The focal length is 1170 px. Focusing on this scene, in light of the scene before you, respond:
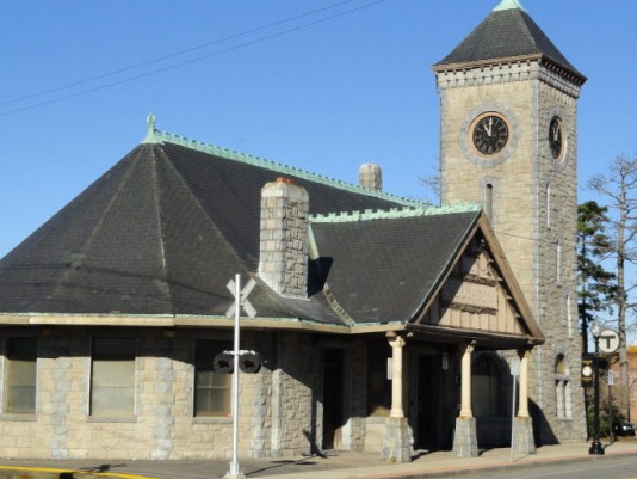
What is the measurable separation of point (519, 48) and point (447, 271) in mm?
15901

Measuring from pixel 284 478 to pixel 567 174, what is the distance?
25487mm

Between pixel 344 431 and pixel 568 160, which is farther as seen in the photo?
pixel 568 160

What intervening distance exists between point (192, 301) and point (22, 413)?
496cm

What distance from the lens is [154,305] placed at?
27.4 metres

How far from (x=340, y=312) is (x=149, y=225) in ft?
18.1

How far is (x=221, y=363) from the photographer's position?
81.9 ft

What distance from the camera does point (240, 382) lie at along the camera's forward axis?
2844 cm

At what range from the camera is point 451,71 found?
45.4 m

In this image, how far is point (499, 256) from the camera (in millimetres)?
34091

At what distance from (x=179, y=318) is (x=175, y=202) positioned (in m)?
5.09

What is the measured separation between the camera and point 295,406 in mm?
29492

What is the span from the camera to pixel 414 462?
29.4 meters

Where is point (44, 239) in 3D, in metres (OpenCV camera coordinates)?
(-7.13, 0.00, 30.66)

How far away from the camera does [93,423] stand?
1092 inches

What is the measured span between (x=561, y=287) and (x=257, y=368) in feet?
74.1

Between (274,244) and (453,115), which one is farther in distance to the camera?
(453,115)

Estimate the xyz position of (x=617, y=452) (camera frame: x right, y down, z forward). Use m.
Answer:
(10.36, 7.36, 40.15)

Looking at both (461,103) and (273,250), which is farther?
(461,103)

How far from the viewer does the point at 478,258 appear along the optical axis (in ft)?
111

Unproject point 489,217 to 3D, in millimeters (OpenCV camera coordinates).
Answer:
(6480, -813, 43993)
